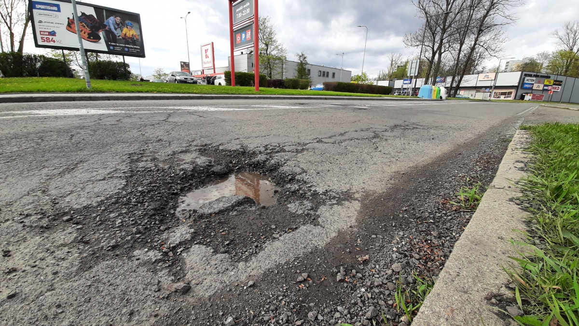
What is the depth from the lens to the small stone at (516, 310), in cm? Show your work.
Opposite edges: (506, 310), (523, 312)
True span across the line of sight ≈ 5.9 cm
Span in the image = √((523 - 506)² + (312 - 310)²) = 17 px
Focal length ≈ 250 px
Depth = focal length · true span / span in the image = 250 · 5.9 / 17 = 86.8 cm
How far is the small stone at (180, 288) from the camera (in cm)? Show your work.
Opposite edges: (167, 285), (189, 290)
True span across the line of sight ≈ 9.8 cm
Span in the image = √((189 - 167)² + (290 - 285)²) = 23 px
Depth = focal length · true span / span in the image = 250 · 9.8 / 23 = 106.5 cm
